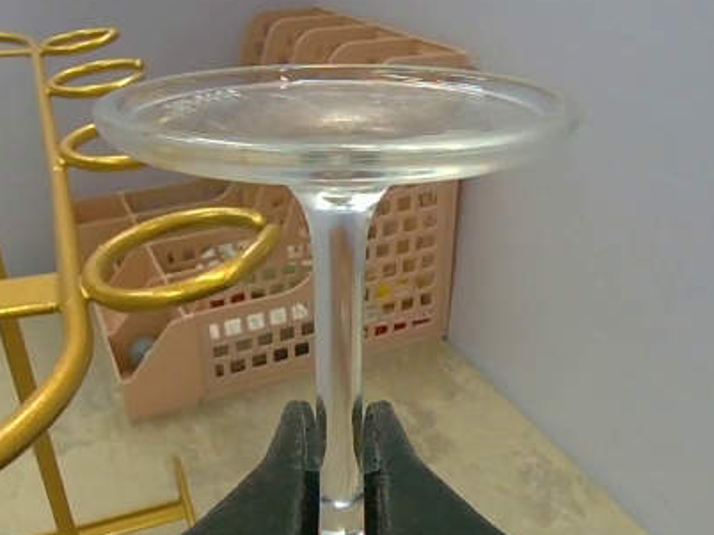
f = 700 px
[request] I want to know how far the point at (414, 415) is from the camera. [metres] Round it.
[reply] around 0.60m
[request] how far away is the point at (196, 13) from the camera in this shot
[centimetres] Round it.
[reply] around 81cm
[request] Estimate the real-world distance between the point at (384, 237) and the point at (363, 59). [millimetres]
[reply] around 159mm
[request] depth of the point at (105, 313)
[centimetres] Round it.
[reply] around 68cm
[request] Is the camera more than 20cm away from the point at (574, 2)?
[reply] yes
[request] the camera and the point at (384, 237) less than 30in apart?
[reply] yes
